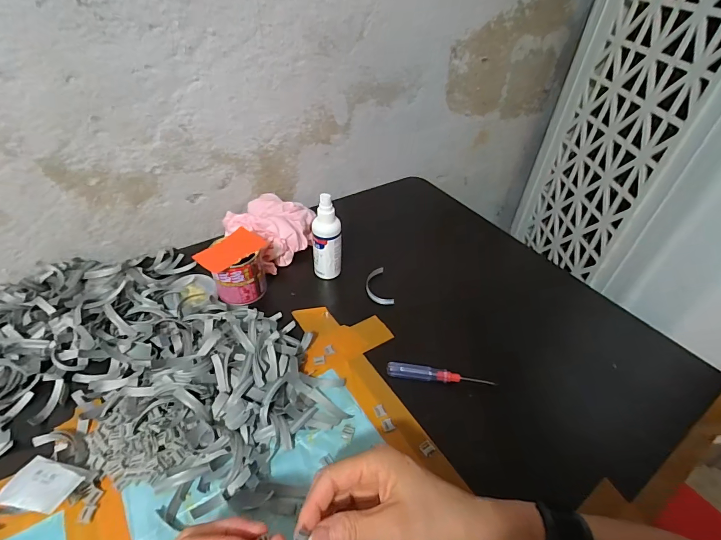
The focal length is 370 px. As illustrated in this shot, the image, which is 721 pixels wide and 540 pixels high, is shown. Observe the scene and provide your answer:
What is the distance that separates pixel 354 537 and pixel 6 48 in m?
0.535

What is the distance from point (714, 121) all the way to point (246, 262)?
61.9cm

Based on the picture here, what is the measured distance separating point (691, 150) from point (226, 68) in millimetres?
631

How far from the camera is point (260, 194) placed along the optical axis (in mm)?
608

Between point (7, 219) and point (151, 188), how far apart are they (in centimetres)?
16.0

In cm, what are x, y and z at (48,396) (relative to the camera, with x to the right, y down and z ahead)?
(-32.9, 13.3, 39.1)

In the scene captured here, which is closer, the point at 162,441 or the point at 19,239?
the point at 162,441

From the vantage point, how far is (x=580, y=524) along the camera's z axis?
26.8 cm

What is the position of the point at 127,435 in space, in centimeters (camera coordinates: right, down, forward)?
(-22.0, 15.7, 35.0)

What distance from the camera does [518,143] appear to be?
99.8cm

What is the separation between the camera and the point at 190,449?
352mm

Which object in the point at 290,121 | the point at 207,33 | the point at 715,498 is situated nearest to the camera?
the point at 207,33

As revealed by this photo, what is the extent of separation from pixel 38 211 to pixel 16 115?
11.6 cm

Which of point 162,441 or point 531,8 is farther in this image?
point 531,8

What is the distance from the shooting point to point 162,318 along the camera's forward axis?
1.476 feet

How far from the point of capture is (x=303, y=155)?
24.17 inches

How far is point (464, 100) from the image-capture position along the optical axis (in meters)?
0.746

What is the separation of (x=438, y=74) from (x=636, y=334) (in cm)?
53.6

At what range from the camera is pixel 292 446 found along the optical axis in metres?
0.358

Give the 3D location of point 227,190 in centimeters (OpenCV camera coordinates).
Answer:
(-20.6, -12.2, 57.2)

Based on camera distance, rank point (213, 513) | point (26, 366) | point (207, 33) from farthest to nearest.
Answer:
point (207, 33), point (26, 366), point (213, 513)

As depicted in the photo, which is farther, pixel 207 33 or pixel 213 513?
pixel 207 33

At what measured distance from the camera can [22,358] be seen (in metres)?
0.404
